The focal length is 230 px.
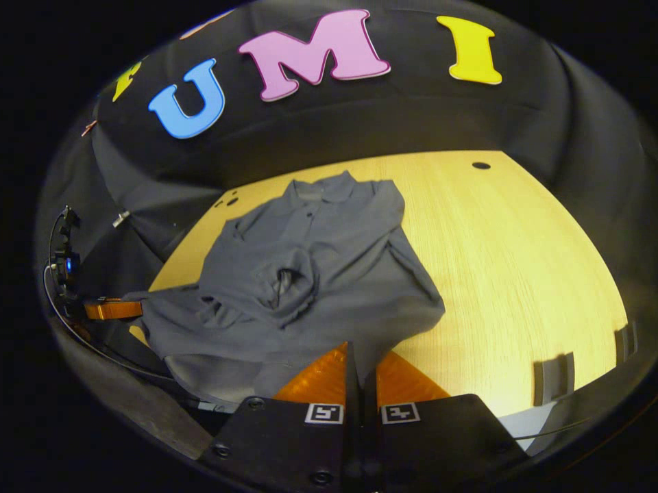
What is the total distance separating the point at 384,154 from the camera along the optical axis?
635mm

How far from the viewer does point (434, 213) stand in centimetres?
37.4

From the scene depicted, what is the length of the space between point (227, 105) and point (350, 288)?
2.215 feet

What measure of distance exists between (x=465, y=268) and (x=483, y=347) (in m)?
0.130

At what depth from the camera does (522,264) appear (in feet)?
0.732

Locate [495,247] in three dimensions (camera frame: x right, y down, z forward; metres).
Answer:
(0.251, 0.000, 0.266)

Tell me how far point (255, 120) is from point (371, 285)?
0.629 metres

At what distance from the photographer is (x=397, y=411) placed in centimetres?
5.7

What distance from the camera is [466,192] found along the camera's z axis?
15.48 inches

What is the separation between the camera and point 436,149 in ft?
1.892

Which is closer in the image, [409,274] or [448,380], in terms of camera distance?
[448,380]

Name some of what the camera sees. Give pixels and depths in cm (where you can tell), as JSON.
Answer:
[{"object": "desk", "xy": [518, 274], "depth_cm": 21.7}, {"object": "shirt", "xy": [312, 274]}]

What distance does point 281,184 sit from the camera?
2.284ft

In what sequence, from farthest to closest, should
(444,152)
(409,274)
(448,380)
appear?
1. (444,152)
2. (409,274)
3. (448,380)

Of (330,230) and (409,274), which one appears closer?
(409,274)

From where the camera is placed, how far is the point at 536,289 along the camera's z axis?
0.187 metres

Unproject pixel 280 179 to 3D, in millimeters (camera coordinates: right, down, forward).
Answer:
(-176, -268, 739)

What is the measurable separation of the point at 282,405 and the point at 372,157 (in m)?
0.730
